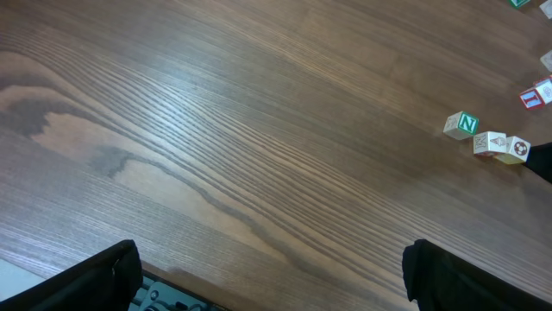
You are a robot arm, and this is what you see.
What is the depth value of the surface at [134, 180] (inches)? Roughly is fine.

Roughly 15 in

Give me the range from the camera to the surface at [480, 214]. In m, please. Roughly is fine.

Roughly 0.42 m

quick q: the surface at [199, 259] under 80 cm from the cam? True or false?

True

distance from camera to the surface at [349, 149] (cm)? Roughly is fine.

Roughly 42 cm

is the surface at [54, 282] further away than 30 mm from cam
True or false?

True

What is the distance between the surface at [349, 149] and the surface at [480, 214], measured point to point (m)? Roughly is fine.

Roughly 0.22 m

